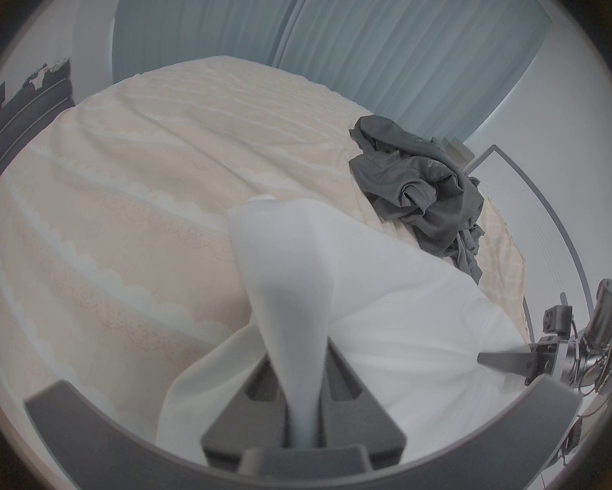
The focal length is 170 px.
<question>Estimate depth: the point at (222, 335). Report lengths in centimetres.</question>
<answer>9.3 centimetres</answer>
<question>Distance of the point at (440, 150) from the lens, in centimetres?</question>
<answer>25.4 centimetres</answer>
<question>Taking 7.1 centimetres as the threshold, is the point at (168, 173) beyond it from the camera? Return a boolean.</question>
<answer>True</answer>
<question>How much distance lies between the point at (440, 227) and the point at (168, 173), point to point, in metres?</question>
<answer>0.328 metres</answer>
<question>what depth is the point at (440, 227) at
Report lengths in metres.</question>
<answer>0.201 metres</answer>
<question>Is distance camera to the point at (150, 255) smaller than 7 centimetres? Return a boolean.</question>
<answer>False</answer>
